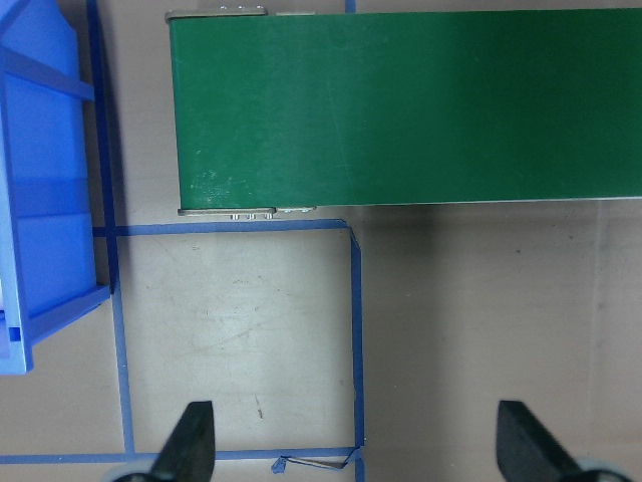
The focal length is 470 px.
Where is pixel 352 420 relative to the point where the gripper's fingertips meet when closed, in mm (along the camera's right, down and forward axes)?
(18, 127, 323)

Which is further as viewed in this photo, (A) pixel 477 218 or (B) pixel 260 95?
(A) pixel 477 218

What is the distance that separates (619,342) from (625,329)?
0.01m

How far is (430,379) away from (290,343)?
5.85 inches

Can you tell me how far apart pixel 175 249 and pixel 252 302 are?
0.09 metres

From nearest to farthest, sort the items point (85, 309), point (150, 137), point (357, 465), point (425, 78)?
point (425, 78) → point (85, 309) → point (150, 137) → point (357, 465)

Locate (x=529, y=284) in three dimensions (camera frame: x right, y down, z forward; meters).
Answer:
(0.205, 0.042, 0.465)

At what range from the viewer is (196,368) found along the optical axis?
0.48 metres

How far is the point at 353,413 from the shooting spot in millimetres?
483

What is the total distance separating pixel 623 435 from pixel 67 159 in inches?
24.11

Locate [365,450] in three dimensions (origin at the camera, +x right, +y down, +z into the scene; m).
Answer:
(0.044, 0.218, 0.488)

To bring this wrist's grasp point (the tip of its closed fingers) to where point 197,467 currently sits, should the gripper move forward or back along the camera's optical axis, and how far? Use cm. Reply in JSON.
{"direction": "back", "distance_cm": 3.4}

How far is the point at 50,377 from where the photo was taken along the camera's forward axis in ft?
1.57

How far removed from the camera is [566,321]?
18.52 inches

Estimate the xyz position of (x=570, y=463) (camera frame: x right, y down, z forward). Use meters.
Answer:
(0.059, 0.053, 0.111)

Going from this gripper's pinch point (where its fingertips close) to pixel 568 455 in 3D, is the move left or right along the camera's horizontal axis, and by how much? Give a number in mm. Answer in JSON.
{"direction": "right", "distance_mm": 47}

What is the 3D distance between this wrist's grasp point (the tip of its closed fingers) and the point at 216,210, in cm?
26.0

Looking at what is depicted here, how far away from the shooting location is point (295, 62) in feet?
1.22

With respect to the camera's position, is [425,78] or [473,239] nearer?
[425,78]

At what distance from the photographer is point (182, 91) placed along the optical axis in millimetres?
374

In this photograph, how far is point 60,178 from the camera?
0.40 m

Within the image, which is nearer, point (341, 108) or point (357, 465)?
point (341, 108)

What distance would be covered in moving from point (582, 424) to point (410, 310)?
22.0cm

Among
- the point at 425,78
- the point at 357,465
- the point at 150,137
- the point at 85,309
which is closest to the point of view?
the point at 425,78

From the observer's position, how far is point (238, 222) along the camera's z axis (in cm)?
45.7

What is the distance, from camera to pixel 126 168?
45.0 centimetres

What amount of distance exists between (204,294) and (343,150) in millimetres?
206
